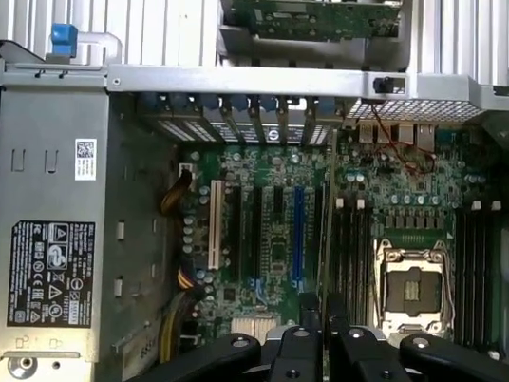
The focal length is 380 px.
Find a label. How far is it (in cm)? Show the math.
Pixel: (51, 253)
Edge pixels: (49, 326), (54, 222)
Span in the image = sqrt((54 - 49)**2 + (326 - 222)**2) = 104 px
Real span ~ 6.3 cm
Depth = focal length * real span / span in the image = 380 * 6.3 / 104 = 23.0 cm
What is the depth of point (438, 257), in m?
0.372
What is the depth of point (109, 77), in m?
0.225
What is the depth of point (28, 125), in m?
0.225
